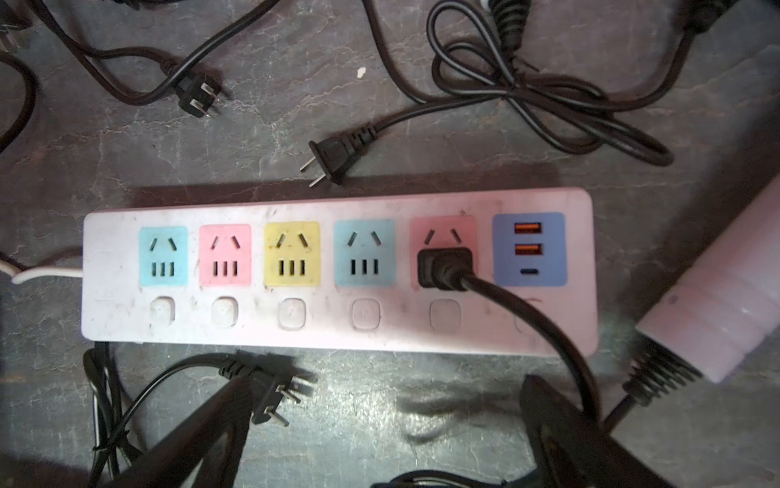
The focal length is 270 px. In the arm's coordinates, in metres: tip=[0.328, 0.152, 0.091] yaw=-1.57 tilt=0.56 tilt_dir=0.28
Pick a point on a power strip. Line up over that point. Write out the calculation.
Power strip: at (277, 273)
Going straight down, the gripper lands at: (402, 349)
Offset right in the picture ≈ -0.071 m
Offset up in the picture ≈ 0.036 m
Picture right, in the arm's axes = (cos(yaw), sin(yaw)) = (cos(-1.57), sin(-1.57)) = (0.001, -1.000)
Picture up, in the arm's axes = (-sin(yaw), cos(yaw)) = (1.000, 0.001)
Move = offset right × picture right + offset up × picture up = -0.071 × (0.001, -1.000) + 0.036 × (1.000, 0.001) = (0.036, 0.071) m
Goal = tip + move = (0.328, 0.152) + (0.036, 0.071) = (0.364, 0.223) m
Distance to move = √(0.036² + 0.071²) = 0.080 m
Lined up to begin with (within 0.02 m)? 0.080 ≥ 0.02, so no
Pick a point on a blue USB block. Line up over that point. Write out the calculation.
Blue USB block: at (529, 236)
Going straight down, the gripper lands at: (402, 349)
Offset right in the picture ≈ 0.064 m
Offset up in the picture ≈ 0.056 m
Picture right, in the arm's axes = (cos(yaw), sin(yaw)) = (cos(-1.57), sin(-1.57)) = (0.001, -1.000)
Picture up, in the arm's axes = (-sin(yaw), cos(yaw)) = (1.000, 0.001)
Move = offset right × picture right + offset up × picture up = 0.064 × (0.001, -1.000) + 0.056 × (1.000, 0.001) = (0.056, -0.064) m
Goal = tip + move = (0.328, 0.152) + (0.056, -0.064) = (0.384, 0.088) m
Distance to move = √(0.056² + (-0.064)²) = 0.085 m
Lined up to begin with (within 0.02 m)? 0.085 ≥ 0.02, so no
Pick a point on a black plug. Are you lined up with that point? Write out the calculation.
Black plug: at (337, 153)
Going straight down, the gripper lands at: (402, 349)
Offset right in the picture ≈ -0.042 m
Offset up in the picture ≈ 0.105 m
Picture right, in the arm's axes = (cos(yaw), sin(yaw)) = (cos(-1.57), sin(-1.57)) = (0.001, -1.000)
Picture up, in the arm's axes = (-sin(yaw), cos(yaw)) = (1.000, 0.001)
Move = offset right × picture right + offset up × picture up = -0.042 × (0.001, -1.000) + 0.105 × (1.000, 0.001) = (0.105, 0.042) m
Goal = tip + move = (0.328, 0.152) + (0.105, 0.042) = (0.433, 0.194) m
Distance to move = √(0.105² + 0.042²) = 0.113 m
Lined up (within 0.02 m)? 0.113 ≥ 0.02, so no
